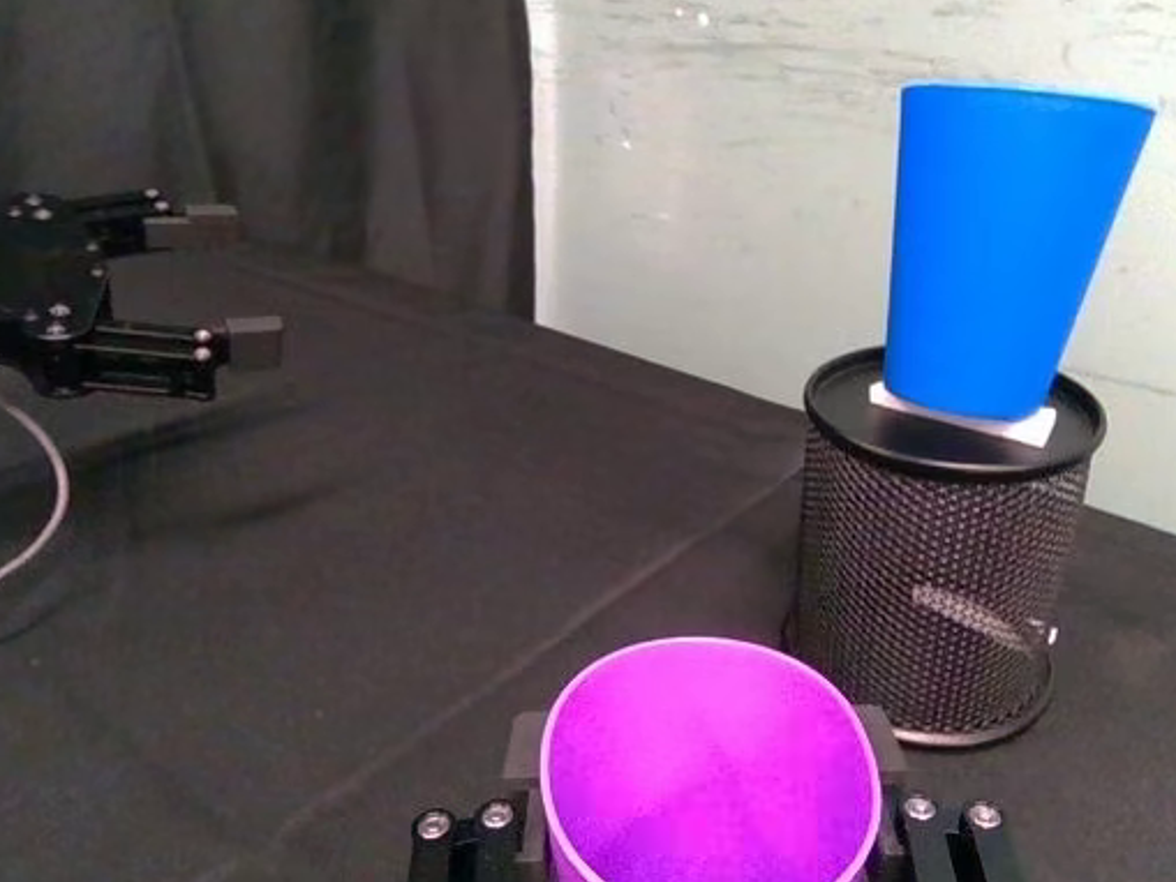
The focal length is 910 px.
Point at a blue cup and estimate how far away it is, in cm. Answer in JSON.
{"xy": [1015, 176], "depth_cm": 21.5}
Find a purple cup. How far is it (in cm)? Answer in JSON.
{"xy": [708, 770], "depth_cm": 16.7}
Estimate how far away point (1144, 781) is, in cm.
26.4
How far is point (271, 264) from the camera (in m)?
0.739
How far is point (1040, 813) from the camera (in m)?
0.253
